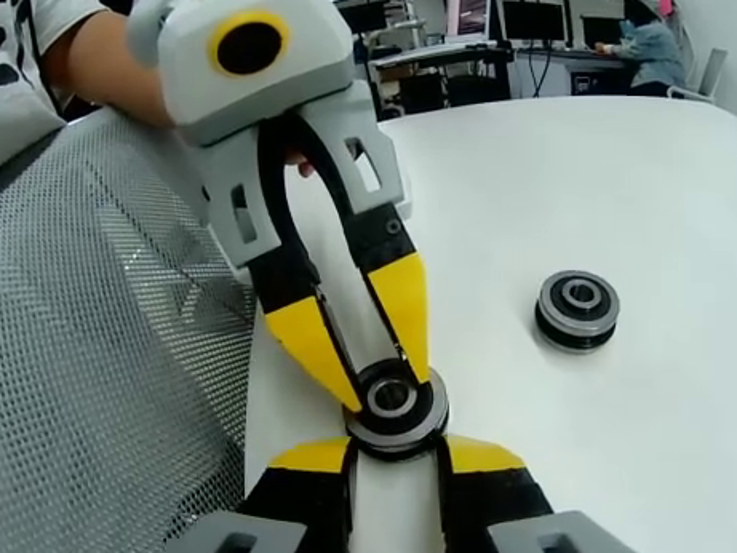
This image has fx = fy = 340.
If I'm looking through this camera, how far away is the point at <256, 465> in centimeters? 12.8 cm
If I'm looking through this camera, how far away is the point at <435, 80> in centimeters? 273.2 cm
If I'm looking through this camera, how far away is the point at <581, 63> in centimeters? 130.9 cm
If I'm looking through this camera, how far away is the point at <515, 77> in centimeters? 167.8 cm
